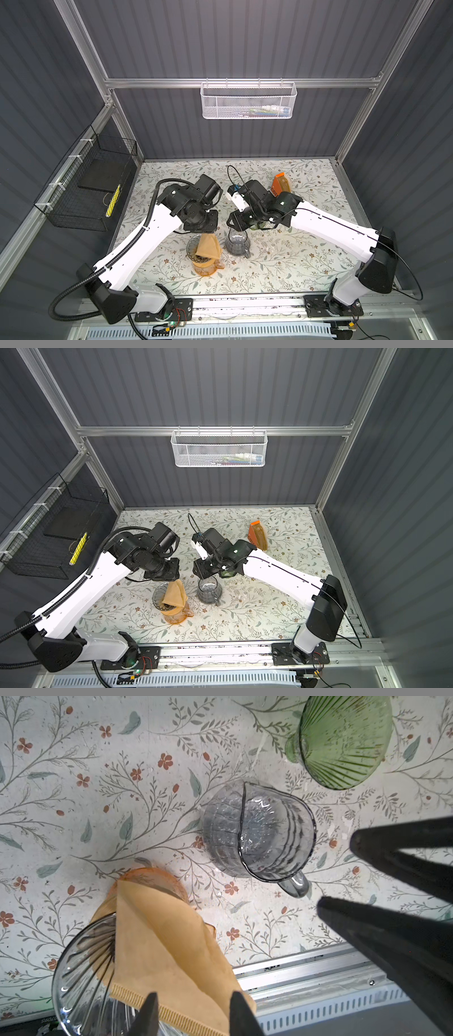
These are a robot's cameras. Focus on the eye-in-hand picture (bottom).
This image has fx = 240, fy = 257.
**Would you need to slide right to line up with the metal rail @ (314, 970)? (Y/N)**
Y.

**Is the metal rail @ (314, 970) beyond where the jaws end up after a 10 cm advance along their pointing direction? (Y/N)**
Y.

